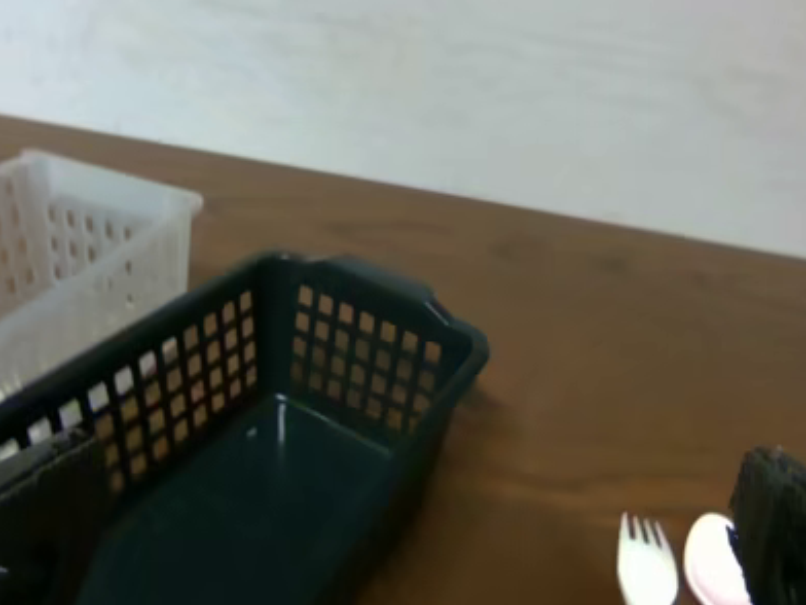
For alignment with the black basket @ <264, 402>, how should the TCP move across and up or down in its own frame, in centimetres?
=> 8.2 cm left, 15.1 cm down
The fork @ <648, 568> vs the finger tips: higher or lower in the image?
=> Lower
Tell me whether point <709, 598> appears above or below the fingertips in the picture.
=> Below
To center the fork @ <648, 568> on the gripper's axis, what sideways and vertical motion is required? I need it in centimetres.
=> 10.3 cm right, 18.2 cm down
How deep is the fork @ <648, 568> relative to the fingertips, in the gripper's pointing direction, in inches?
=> Around 5.5 in
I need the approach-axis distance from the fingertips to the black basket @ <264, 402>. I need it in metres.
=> Around 0.216 m
